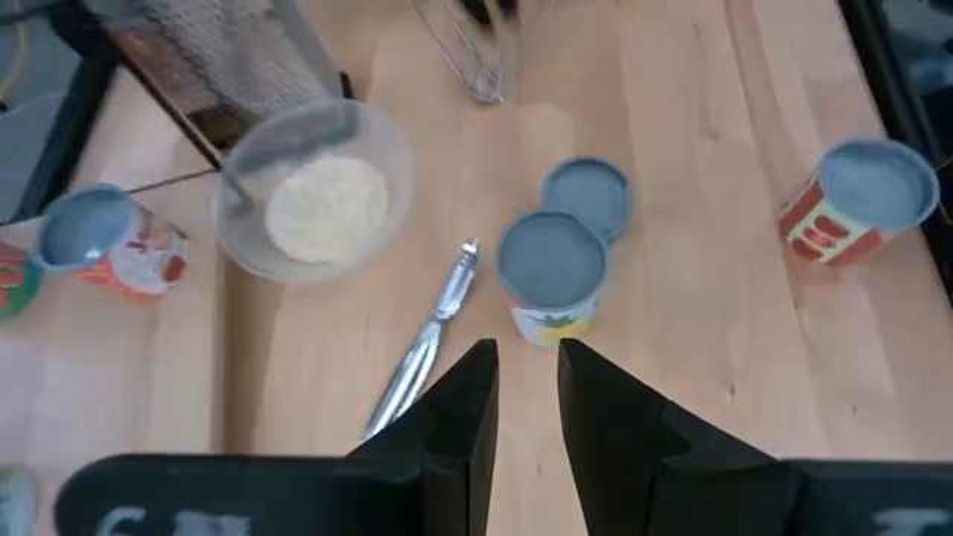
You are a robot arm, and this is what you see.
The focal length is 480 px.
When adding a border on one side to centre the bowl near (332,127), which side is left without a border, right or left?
right
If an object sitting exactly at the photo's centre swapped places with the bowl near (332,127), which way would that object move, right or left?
left
